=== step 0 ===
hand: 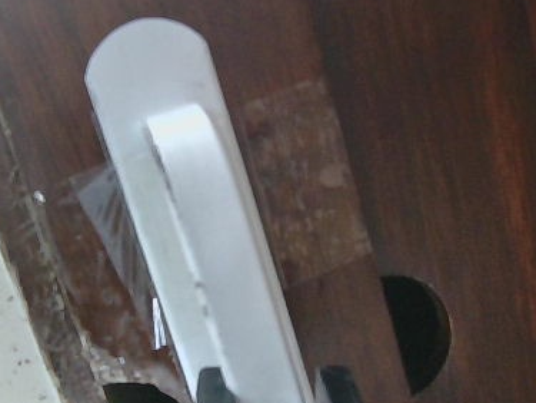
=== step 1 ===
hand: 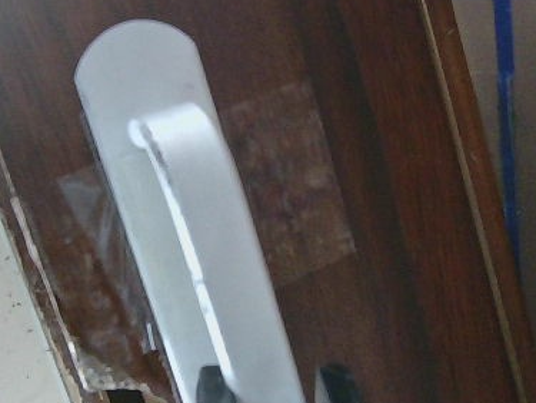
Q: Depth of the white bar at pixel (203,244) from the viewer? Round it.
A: 6 inches.
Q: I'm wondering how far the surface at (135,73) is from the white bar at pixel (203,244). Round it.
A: 2 inches.
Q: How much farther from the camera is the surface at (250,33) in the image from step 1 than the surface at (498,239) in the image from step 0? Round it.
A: 3 inches.
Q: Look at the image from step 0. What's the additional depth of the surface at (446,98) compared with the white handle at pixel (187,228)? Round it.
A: 2 inches.
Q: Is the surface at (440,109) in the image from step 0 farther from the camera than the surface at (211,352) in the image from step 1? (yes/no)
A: Yes.
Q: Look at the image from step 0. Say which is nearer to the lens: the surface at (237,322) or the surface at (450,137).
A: The surface at (237,322).
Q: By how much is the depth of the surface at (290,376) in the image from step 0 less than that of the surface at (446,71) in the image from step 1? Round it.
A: 6 inches.
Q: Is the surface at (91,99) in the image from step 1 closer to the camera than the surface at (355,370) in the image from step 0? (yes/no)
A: Yes.
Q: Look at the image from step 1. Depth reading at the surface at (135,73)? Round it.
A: 6 inches.
